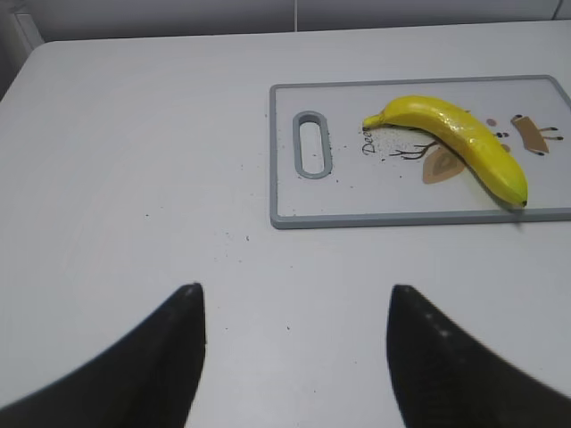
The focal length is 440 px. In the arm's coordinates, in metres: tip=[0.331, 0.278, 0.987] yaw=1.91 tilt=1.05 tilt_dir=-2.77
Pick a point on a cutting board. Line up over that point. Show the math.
Cutting board: at (420, 214)
Spot straight below the gripper: below the picture
Gap right in the picture: about 0.112 m
Gap up in the picture: about 0.206 m
Picture right, in the arm's axes = (cos(yaw), sin(yaw)) = (cos(1.91), sin(1.91)) = (-0.333, 0.943)
Picture up, in the arm's axes = (-sin(yaw), cos(yaw)) = (-0.943, -0.333)
Move = gap right * picture right + gap up * picture up = 0.112 * (-0.333, 0.943) + 0.206 * (-0.943, -0.333) = (-0.232, 0.037) m
Goal = tip + move = (0.331, 0.278) + (-0.232, 0.037) = (0.099, 0.315) m
Distance to move = sqrt((-0.232)^2 + 0.037^2) = 0.235 m
Lined up before the move (within 0.02 m)? 0.235 >= 0.02, so no
